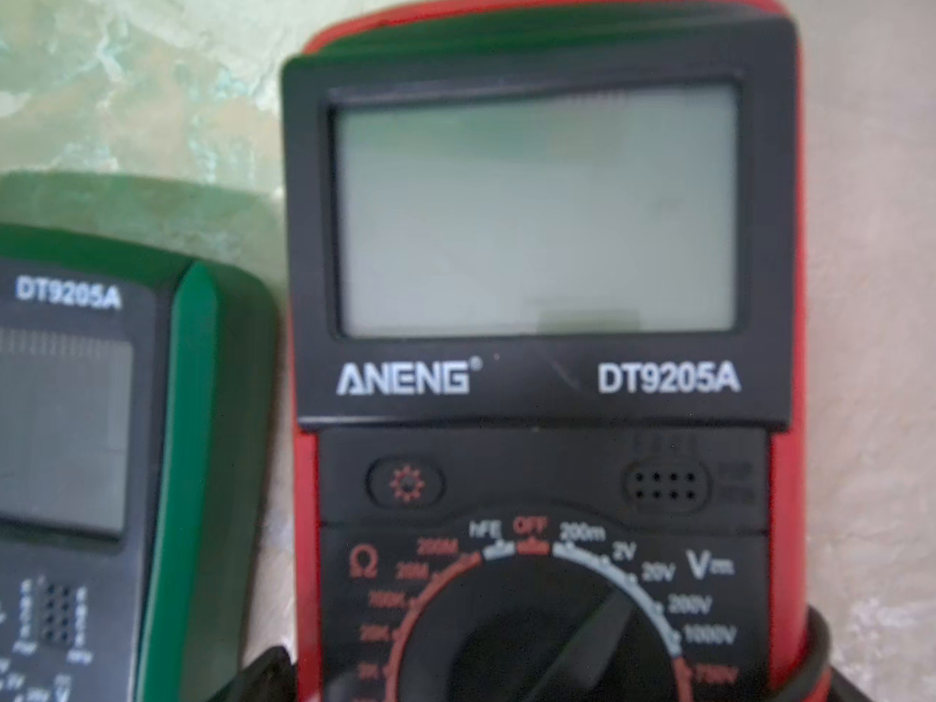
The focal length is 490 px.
Is the gripper situated to the left of the green multimeter near <63, 363>? (Y/N)
=> N.
Which way, up or down in the image, would the green multimeter near <63, 363> have to slide to end up at the red multimeter near <543, 150>?
=> Up.
In the picture, would the red multimeter near <543, 150> be moved right or left to get to the green multimeter near <63, 363>?
=> Left.
